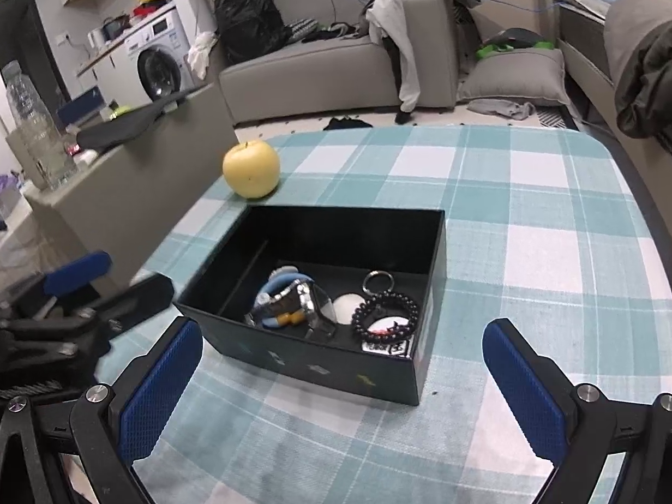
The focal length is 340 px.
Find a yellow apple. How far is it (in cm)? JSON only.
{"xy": [251, 168], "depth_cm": 40.0}
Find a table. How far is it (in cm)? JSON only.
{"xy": [553, 281], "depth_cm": 23.9}
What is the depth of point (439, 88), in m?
1.259
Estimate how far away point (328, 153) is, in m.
0.494
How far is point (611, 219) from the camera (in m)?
0.266
